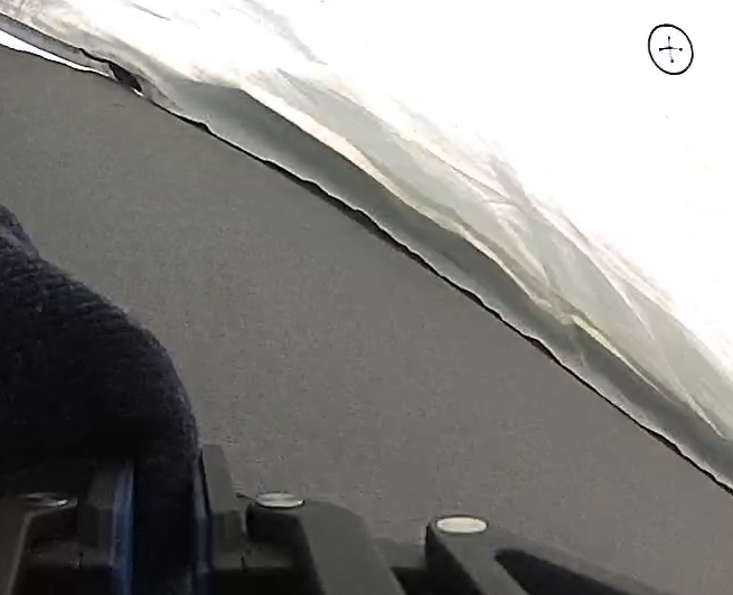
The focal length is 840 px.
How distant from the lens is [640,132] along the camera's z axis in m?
0.468

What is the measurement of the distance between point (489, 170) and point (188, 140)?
18.1cm

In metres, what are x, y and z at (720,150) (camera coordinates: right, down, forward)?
(0.212, -0.082, 0.457)

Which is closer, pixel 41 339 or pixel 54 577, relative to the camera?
pixel 54 577

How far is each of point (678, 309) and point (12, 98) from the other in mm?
413

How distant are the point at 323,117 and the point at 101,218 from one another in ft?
0.576

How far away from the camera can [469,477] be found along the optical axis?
14.51 inches

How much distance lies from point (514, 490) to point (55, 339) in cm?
29.5

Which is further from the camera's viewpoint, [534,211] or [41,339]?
[534,211]

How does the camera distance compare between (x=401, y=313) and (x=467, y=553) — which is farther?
(x=401, y=313)

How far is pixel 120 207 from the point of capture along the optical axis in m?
0.374

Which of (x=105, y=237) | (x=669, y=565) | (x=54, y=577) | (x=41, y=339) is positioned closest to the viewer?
(x=54, y=577)

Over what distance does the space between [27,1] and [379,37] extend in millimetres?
207

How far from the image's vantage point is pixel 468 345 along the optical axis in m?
0.450

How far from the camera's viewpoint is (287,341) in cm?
36.8

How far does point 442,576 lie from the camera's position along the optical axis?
0.302 feet

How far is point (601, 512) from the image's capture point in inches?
16.04

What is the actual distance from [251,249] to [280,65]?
140 mm

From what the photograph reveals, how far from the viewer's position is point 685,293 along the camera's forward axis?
505 millimetres

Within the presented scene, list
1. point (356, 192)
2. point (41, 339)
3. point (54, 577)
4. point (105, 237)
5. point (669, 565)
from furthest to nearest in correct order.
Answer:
point (356, 192) > point (669, 565) > point (105, 237) > point (41, 339) > point (54, 577)

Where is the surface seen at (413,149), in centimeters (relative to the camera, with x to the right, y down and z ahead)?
(3.0, -8.8, 49.8)

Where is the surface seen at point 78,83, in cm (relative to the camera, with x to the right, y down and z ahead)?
(-15.9, -12.1, 44.0)

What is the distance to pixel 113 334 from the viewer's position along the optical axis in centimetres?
12.5
